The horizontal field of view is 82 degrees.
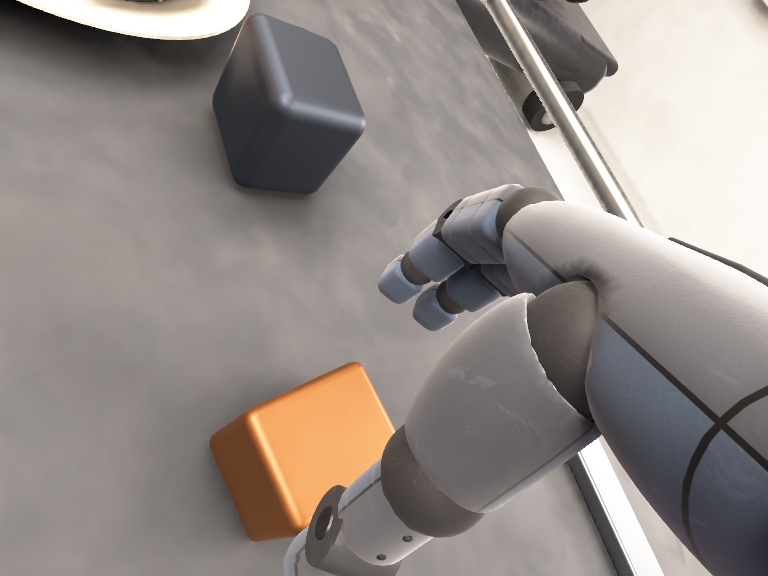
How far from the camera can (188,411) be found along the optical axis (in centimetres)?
16.0

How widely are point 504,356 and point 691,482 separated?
2.9 centimetres

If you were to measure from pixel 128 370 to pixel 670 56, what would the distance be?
544.3 centimetres

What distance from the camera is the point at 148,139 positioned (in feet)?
0.663

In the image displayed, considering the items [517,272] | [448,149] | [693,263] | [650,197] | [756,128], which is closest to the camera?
[693,263]

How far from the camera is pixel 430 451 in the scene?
3.10 inches

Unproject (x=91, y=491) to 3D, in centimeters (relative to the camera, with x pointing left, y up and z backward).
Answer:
(8.8, -6.1, -13.3)

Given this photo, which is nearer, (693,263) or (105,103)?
(693,263)

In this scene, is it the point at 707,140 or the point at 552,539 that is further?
the point at 707,140

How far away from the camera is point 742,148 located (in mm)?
3863

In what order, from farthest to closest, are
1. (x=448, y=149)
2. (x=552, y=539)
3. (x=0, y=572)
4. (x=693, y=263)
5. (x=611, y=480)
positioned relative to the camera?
(x=448, y=149), (x=611, y=480), (x=552, y=539), (x=0, y=572), (x=693, y=263)

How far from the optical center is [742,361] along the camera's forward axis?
0.154ft

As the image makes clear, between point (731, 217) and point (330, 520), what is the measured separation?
196.31 inches

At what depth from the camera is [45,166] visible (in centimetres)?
16.9

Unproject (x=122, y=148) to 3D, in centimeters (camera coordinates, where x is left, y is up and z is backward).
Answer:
(11.3, 6.1, -19.2)

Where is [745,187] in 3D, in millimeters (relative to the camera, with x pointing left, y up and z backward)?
(-3150, 876, -3860)

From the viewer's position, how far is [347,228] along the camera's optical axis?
0.253 meters

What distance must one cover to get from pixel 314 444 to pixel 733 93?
5171mm

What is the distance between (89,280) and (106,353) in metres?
0.028

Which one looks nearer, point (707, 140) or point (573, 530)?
point (573, 530)

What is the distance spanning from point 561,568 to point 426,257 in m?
0.189

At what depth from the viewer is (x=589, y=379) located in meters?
0.062

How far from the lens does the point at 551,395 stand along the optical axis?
0.067m
